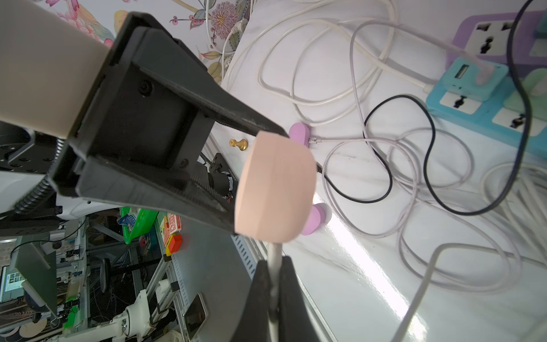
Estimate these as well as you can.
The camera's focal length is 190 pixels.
How much distance separates the camera from point (258, 289)?
around 7.5 centimeters

Compute the depth of point (274, 44) in camera coordinates.
around 44.9 centimeters

Estimate the extra distance from the camera to point (439, 169) compared with point (135, 62).
around 17.3 centimeters

Which of point (383, 237) and point (275, 98) is the camera farther from?
point (275, 98)

So how far away from us is point (472, 54) in this picture?
around 21.9 centimeters

Between point (135, 62) and point (275, 98), what's the distance?
around 38.4 centimeters

